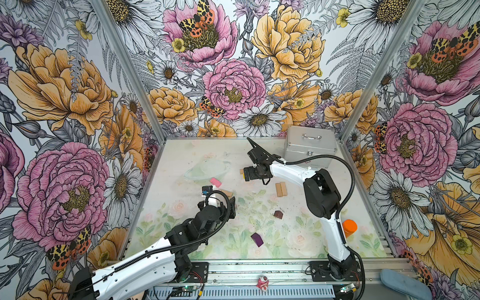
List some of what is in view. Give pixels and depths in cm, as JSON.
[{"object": "purple wood block", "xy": [257, 238], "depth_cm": 83.0}, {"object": "aluminium front rail", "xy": [316, 277], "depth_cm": 74.1}, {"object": "dark brown wood block", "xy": [278, 214], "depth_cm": 89.8}, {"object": "grey blue cushion pad", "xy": [399, 282], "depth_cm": 71.0}]
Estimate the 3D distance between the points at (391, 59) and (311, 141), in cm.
50.4
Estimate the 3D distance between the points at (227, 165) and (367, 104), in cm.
84.6
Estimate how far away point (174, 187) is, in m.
1.009
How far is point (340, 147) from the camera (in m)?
1.221
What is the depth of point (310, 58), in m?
0.901
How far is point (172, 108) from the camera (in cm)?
110.3
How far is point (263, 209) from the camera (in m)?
0.933
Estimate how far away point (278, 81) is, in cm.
98.0
